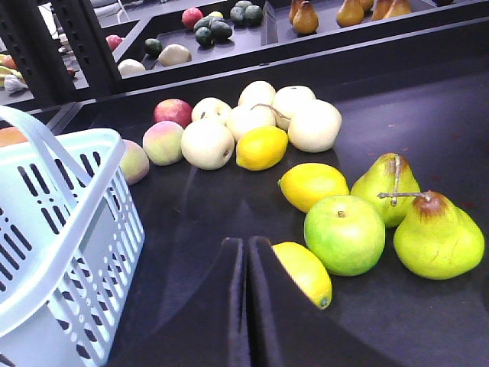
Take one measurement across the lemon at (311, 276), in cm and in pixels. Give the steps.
Real size: about 7.0 cm
Edge pixels: (284, 242), (331, 301)
Size in the image = sqrt((331 - 284)^2 + (301 - 242)^2) = 75 px
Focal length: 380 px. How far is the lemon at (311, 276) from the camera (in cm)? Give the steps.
Depth = focal length * real size / size in the image = 380 * 7.0 / 75 = 35.5 cm
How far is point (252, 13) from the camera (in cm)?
131.8
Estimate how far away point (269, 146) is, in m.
0.56
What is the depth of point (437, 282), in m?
0.37
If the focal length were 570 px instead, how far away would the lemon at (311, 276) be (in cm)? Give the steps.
Depth = focal length * real size / size in the image = 570 * 7.0 / 75 = 53.2 cm
